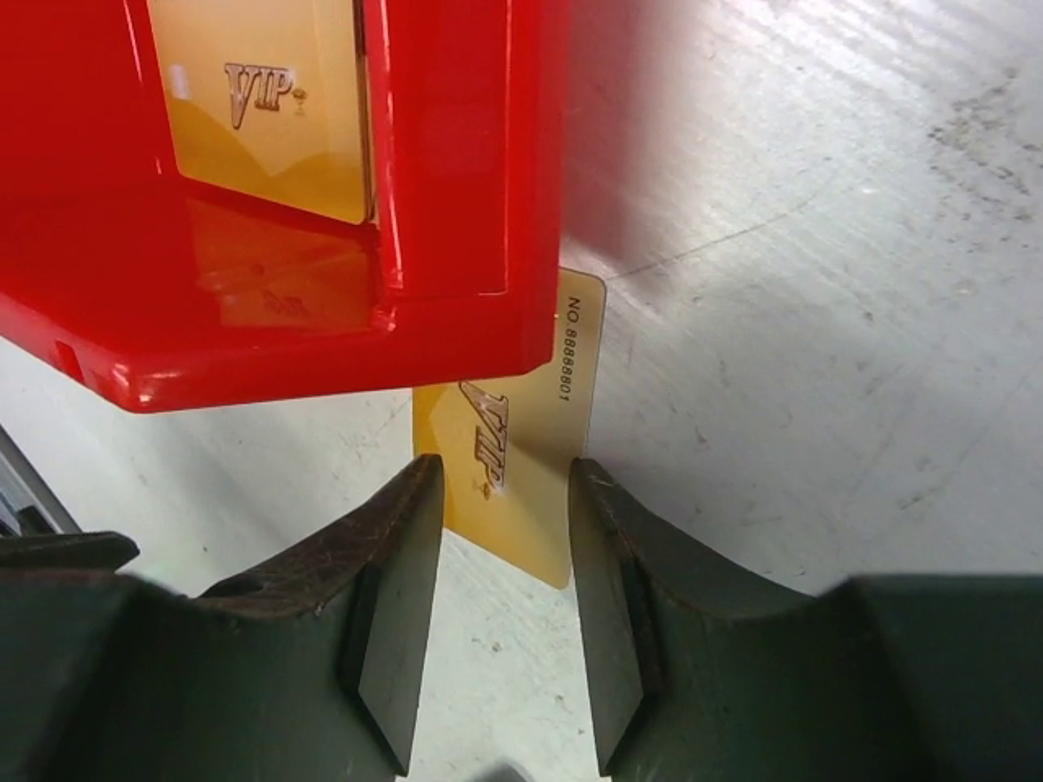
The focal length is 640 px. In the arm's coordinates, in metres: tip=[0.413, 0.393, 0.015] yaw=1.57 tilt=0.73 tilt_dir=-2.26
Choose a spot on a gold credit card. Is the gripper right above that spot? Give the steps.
Gold credit card: at (509, 435)
Going straight down, the gripper lands at: (532, 449)
Offset right in the image: about -0.007 m
Offset up in the image: about 0.002 m
Image right, in the arm's axes = (cos(yaw), sin(yaw)) = (cos(1.57), sin(1.57)) = (0.001, 1.000)
Image up, in the arm's axes = (-sin(yaw), cos(yaw)) = (-1.000, 0.001)
Move = offset right * image right + offset up * image up = -0.007 * (0.001, 1.000) + 0.002 * (-1.000, 0.001) = (-0.002, -0.007) m
Goal = tip + move = (0.413, 0.393) + (-0.002, -0.007) = (0.411, 0.386) m
Distance to move = sqrt((-0.002)^2 + (-0.007)^2) = 0.007 m
Lined up (within 0.02 m)? 0.007 < 0.02, so yes
